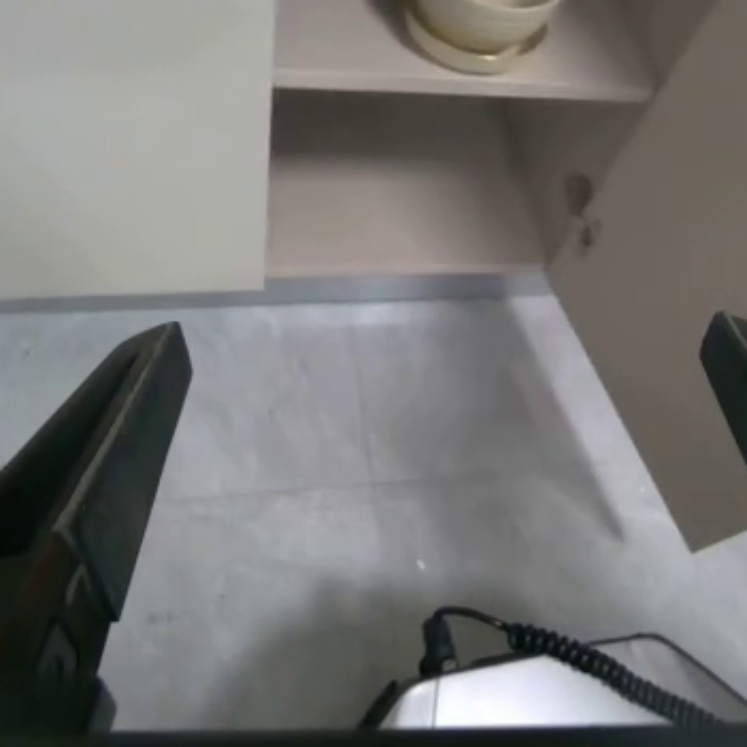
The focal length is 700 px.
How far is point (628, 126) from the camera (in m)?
0.732
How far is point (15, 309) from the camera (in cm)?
86.5
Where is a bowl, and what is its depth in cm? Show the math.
Pixel: (477, 22)
Edges: (422, 17), (550, 17)
Size in pixels = 550 - 422 = 128 px
Physical size ≈ 11.6 cm
Distance from the camera = focal length × physical size / size in pixels = 700 × 11.6 / 128 = 63.4 cm
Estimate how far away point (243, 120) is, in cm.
60.7
